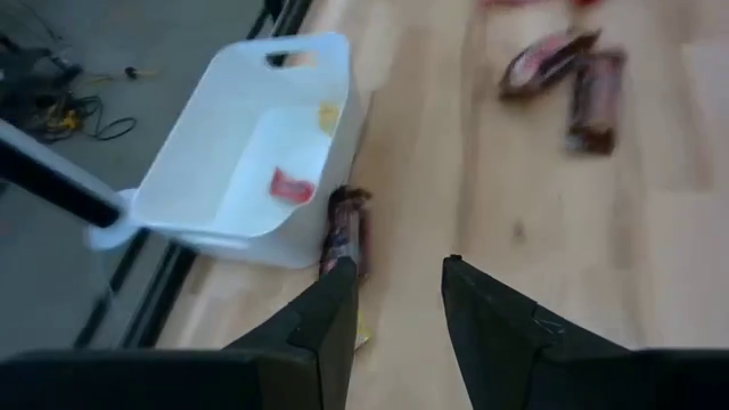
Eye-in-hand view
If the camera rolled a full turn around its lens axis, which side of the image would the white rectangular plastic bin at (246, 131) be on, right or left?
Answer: left
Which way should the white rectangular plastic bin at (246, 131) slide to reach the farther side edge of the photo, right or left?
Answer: right
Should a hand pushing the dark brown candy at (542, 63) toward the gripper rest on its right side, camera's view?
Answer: yes
